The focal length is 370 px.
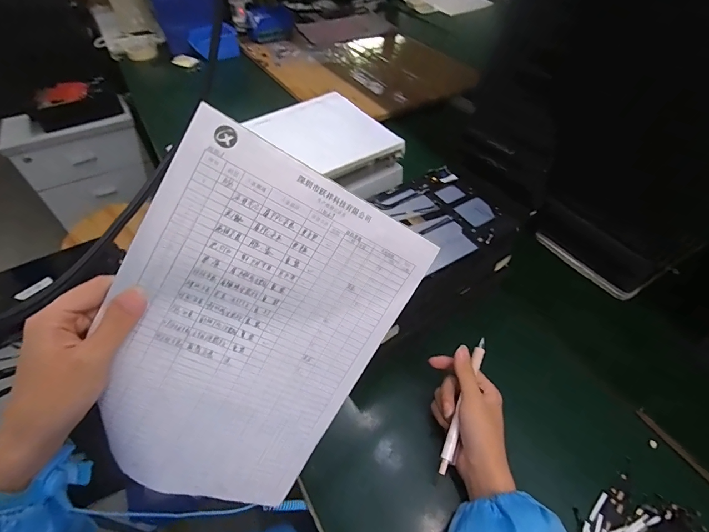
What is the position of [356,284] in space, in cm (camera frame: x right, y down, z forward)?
(0.1, 1.5, 30.9)

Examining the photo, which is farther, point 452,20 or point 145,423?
point 452,20

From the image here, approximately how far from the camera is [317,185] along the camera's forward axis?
10.41 inches

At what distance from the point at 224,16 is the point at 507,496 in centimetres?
152.1

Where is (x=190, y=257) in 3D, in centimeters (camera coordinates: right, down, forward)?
(-11.3, -0.6, 25.7)

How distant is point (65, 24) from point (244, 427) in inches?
71.56

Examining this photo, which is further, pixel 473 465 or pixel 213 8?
pixel 213 8

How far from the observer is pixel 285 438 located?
0.335m

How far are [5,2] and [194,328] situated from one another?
5.897ft

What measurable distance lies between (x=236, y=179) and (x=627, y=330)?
1.659 feet

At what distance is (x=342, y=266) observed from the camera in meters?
0.295

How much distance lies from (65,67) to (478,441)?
6.528 feet

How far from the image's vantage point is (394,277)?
318 mm

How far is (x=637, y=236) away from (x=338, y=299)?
0.469m

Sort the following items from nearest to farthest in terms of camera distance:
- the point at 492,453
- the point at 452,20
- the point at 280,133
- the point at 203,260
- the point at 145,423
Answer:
the point at 203,260
the point at 145,423
the point at 492,453
the point at 280,133
the point at 452,20

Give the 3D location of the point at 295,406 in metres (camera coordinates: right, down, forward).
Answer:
(-0.053, 0.125, 0.330)

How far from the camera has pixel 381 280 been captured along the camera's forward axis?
1.034ft

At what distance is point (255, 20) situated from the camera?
1.181 m

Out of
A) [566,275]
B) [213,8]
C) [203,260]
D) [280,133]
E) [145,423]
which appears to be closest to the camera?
[203,260]

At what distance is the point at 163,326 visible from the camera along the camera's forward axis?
279mm

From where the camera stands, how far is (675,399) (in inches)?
16.42

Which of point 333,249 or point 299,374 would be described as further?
point 299,374

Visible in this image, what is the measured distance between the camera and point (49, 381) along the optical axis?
24.0 cm
